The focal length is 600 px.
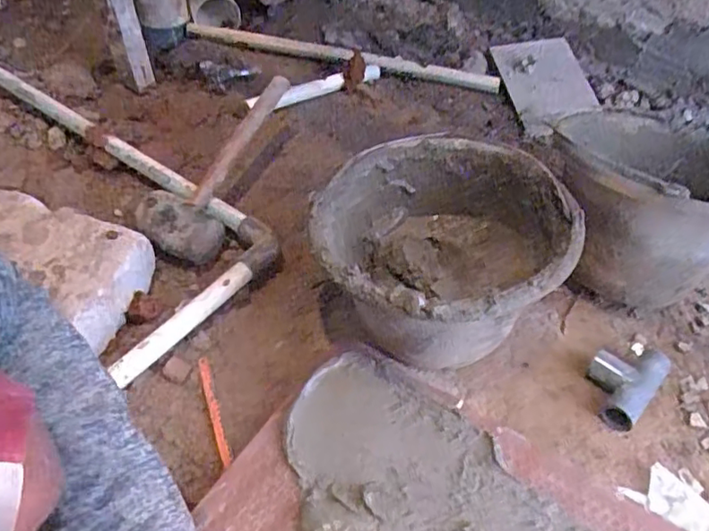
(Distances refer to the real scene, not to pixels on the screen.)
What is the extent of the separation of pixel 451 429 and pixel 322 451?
129 millimetres

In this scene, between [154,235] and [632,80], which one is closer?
[154,235]

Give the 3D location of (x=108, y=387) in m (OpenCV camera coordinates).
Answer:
(-0.139, 0.069, 0.342)

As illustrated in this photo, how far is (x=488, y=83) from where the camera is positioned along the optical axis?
1.026 meters

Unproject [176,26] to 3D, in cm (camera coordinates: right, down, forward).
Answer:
(-31.8, -42.7, 107.6)

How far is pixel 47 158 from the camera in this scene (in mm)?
944

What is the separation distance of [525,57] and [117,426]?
93.7 centimetres

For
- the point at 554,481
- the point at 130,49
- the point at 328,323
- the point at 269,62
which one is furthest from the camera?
the point at 269,62

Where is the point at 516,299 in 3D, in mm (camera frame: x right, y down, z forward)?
(140, 29, 516)

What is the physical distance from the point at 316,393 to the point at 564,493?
0.254 metres

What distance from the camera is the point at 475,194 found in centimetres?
69.5

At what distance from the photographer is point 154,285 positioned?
2.502 feet

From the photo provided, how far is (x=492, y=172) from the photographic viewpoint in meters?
0.679

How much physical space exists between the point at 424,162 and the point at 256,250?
9.23 inches

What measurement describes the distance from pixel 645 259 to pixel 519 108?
43.3cm

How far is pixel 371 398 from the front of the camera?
2.026 feet

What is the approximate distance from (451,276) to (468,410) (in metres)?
0.139

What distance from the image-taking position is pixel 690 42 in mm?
947

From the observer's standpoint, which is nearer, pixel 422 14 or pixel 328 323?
pixel 328 323

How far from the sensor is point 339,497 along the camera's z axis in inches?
21.94

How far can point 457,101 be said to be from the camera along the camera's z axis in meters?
1.021

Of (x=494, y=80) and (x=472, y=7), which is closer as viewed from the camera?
(x=494, y=80)

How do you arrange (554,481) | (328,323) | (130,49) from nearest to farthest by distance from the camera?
(554,481) → (328,323) → (130,49)
